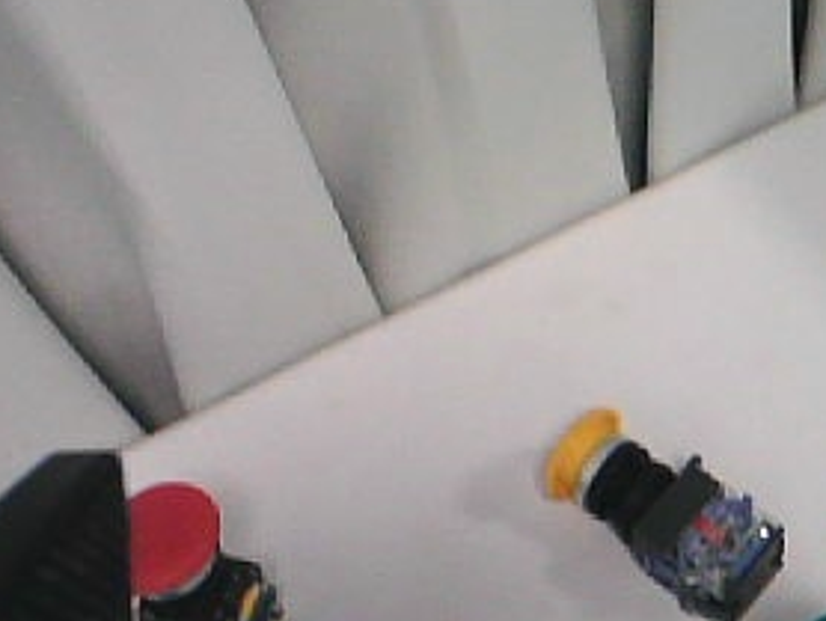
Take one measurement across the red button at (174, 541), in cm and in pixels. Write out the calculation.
Actual size ≈ 3.3 cm
Endpoints: (172, 485), (177, 589)
Size in pixels = √((177 - 172)² + (589 - 485)²) = 104 px
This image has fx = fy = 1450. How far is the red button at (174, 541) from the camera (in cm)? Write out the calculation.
Distance = focal length · actual size / size in pixels = 1450 · 3.3 / 104 = 46.0 cm
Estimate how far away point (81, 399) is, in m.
0.551
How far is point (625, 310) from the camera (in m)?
0.583
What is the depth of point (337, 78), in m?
0.517
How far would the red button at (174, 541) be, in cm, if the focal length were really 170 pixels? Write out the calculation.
Distance = focal length · actual size / size in pixels = 170 · 3.3 / 104 = 5.4 cm
